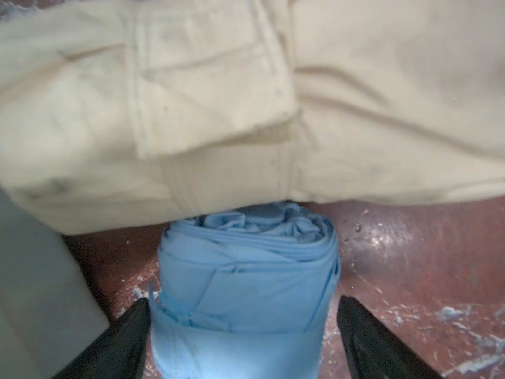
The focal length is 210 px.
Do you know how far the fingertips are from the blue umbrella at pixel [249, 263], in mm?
That's about 38 mm.
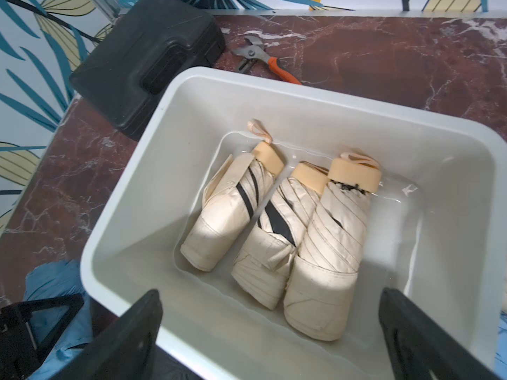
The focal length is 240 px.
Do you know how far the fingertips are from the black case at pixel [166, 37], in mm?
That's about 428 mm.
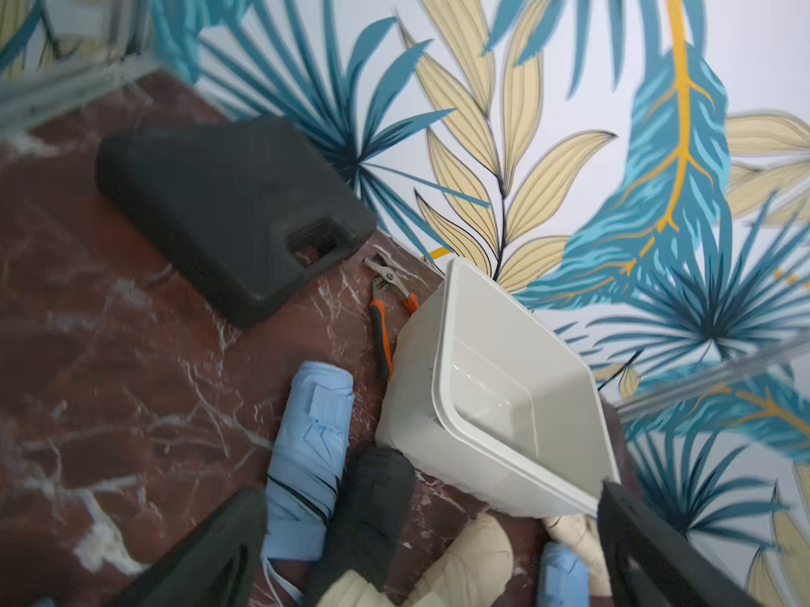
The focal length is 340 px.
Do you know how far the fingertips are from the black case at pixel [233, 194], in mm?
That's about 354 mm.
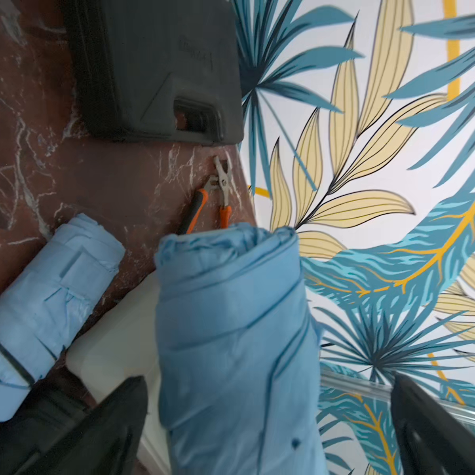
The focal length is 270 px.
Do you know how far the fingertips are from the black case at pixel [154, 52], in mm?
That's about 307 mm.
